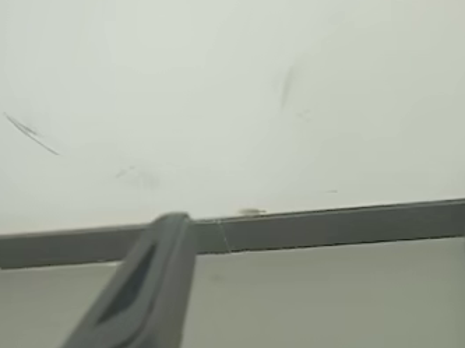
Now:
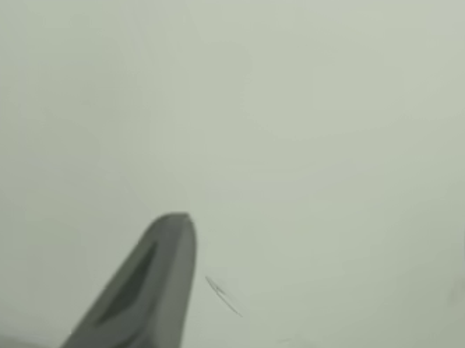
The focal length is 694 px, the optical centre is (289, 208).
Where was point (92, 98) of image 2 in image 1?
out of view
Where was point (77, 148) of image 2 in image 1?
out of view
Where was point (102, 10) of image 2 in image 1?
out of view
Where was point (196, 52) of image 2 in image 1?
out of view
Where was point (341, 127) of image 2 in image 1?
out of view
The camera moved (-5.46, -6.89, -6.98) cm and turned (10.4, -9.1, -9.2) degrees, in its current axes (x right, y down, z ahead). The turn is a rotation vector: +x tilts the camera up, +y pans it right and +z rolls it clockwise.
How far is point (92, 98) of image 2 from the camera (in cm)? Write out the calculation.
In image 1: out of view, so can't triangulate
Depth ≈ 68.0 cm
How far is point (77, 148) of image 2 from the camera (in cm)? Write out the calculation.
In image 1: out of view, so can't triangulate
Depth ≈ 71.8 cm
